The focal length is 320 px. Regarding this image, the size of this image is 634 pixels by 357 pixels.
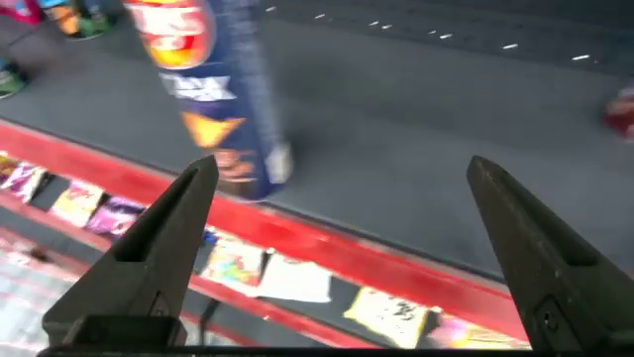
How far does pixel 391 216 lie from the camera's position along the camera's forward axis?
0.895 feet

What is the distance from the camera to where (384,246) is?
25.7cm

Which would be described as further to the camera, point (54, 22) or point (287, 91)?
point (54, 22)

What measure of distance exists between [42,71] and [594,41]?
2.181 ft

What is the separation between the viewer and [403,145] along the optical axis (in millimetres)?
322

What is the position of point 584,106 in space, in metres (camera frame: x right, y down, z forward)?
(0.286, -0.079, 0.352)

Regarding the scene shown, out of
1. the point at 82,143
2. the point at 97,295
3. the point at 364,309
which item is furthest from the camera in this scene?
the point at 364,309

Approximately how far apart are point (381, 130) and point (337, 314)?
432mm

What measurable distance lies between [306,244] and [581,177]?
10.05 inches

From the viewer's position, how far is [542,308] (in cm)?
8.3

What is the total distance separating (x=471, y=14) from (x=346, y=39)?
0.152m

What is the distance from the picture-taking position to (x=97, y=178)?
0.340 meters

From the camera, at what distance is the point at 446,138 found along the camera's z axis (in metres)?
0.326

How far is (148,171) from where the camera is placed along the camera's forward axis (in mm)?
310

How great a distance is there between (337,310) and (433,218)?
16.96 inches

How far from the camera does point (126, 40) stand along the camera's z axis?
0.453 metres

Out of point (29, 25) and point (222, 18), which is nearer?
point (222, 18)

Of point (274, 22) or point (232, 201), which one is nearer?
point (232, 201)

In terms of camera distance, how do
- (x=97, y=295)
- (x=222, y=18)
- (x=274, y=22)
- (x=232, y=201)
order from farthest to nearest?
(x=274, y=22)
(x=232, y=201)
(x=222, y=18)
(x=97, y=295)

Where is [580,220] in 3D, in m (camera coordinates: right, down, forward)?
(0.215, 0.033, 0.270)

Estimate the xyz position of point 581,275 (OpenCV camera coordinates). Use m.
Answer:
(0.060, 0.022, 0.074)

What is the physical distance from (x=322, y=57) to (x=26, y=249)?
1347 millimetres

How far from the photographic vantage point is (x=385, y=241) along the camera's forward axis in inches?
10.21
